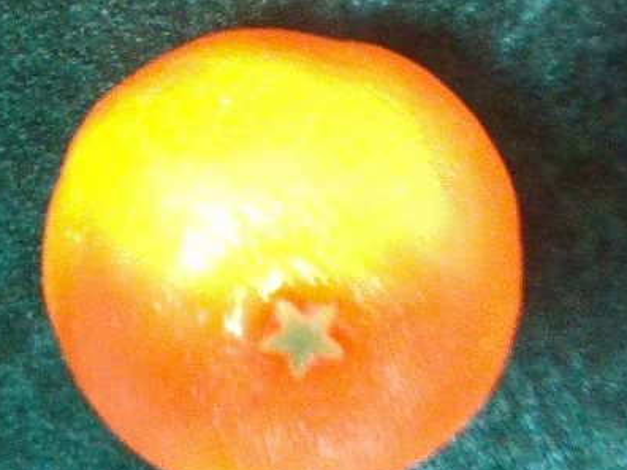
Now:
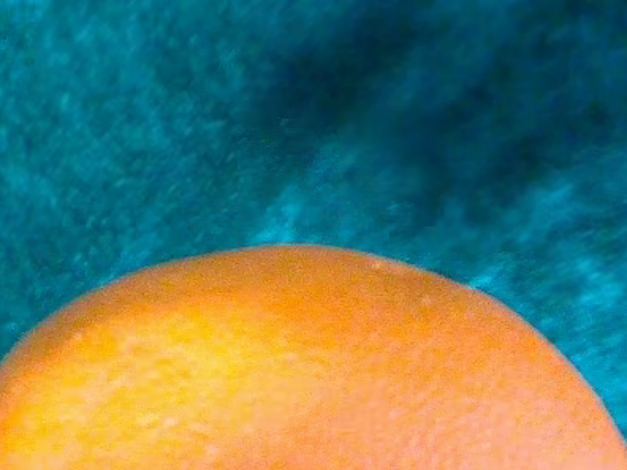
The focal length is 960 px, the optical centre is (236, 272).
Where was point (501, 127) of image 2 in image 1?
out of view
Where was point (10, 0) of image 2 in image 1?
out of view
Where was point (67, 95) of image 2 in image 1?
out of view
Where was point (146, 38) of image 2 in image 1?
out of view
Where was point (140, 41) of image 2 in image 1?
out of view
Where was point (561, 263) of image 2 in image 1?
out of view
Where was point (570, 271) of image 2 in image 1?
out of view
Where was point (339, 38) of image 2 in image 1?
out of view
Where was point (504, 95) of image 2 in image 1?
out of view
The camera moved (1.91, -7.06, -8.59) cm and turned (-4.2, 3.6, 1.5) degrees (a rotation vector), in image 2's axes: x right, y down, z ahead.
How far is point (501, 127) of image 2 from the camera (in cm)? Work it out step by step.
Match in image 1: out of view, so can't triangulate
Depth by eye: about 23.8 cm
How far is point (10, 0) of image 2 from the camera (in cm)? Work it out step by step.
Match in image 1: out of view, so can't triangulate
Depth by eye: about 21.4 cm
